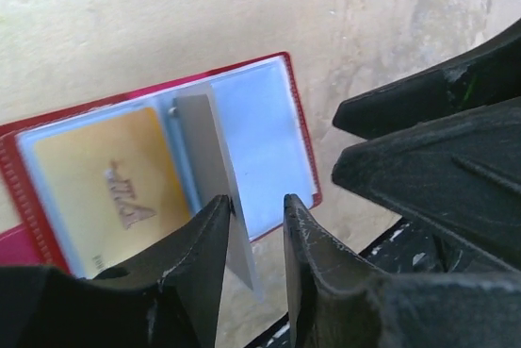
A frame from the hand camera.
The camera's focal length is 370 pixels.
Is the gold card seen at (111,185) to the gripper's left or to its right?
left
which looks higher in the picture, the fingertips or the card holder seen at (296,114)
the card holder seen at (296,114)
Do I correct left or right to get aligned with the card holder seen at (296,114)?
right
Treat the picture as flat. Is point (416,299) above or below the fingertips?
below
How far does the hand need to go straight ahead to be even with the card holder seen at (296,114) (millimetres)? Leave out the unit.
85
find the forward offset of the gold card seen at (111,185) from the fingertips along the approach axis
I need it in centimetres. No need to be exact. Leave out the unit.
2
